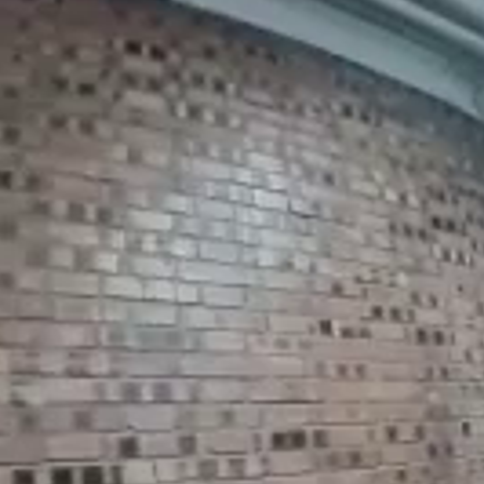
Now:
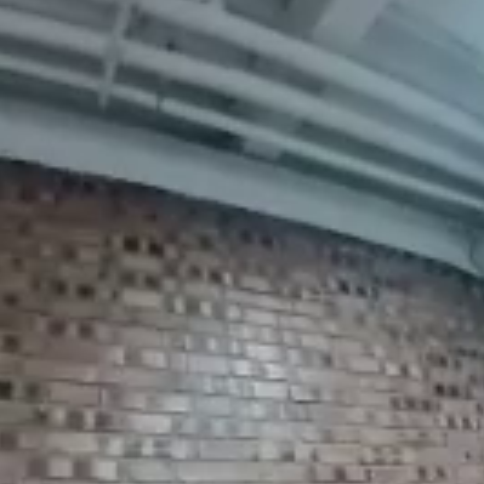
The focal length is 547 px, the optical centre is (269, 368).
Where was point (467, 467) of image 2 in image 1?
[459, 299]
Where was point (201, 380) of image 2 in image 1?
[203, 183]
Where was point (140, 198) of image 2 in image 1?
[143, 4]
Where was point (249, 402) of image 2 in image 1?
[250, 209]
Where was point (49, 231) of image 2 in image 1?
[49, 29]
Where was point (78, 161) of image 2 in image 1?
out of view
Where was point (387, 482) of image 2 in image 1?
[382, 301]
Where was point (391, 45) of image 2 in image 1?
out of view
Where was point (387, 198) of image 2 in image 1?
[393, 32]
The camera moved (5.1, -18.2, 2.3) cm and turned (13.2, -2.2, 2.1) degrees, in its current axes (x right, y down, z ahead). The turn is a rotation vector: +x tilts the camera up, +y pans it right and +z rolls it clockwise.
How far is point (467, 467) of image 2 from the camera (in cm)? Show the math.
Same point in image 1: (459, 299)
Lens distortion: too large to triangulate
Estimated depth ~ 178.0 cm
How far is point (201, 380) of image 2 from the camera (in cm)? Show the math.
Same point in image 1: (203, 183)
Lens distortion: too large to triangulate
Estimated depth ~ 145.1 cm
